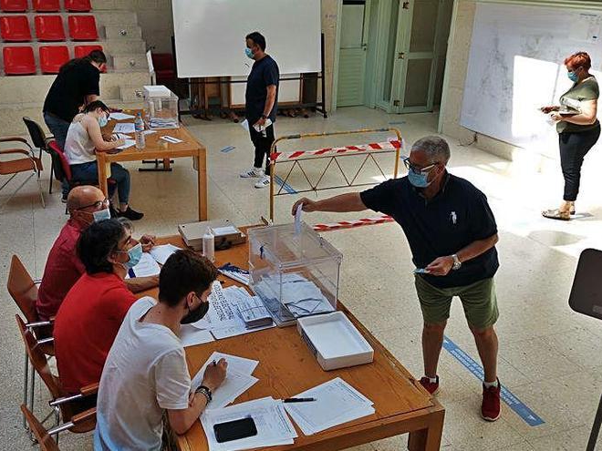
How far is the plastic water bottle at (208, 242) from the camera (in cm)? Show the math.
Edge pixels: (209, 227), (209, 260)
Real size ≈ 18.5 cm
Apparent size = 260 - 227 = 33 px
Focal length ≈ 580 px
Distance from the camera = focal length × real size / apparent size = 580 × 18.5 / 33 = 325.2 cm
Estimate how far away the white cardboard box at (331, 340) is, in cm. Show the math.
Edge pixels: (298, 319), (372, 361)
Real size ≈ 37.0 cm
Apparent size = √((372 - 298)² + (361 - 319)²) = 85 px
Distance from the camera = focal length × real size / apparent size = 580 × 37.0 / 85 = 252.5 cm
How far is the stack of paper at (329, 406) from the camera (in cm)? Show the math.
Edge pixels: (291, 418), (362, 394)
Real size ≈ 28.5 cm
Apparent size = √((362 - 291)² + (418 - 394)²) = 75 px
Distance from the camera = focal length × real size / apparent size = 580 × 28.5 / 75 = 220.4 cm
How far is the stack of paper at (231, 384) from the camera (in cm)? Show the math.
Edge pixels: (191, 380), (258, 380)
Real size ≈ 26.6 cm
Apparent size = 258 - 191 = 67 px
Distance from the camera = focal length × real size / apparent size = 580 × 26.6 / 67 = 230.3 cm
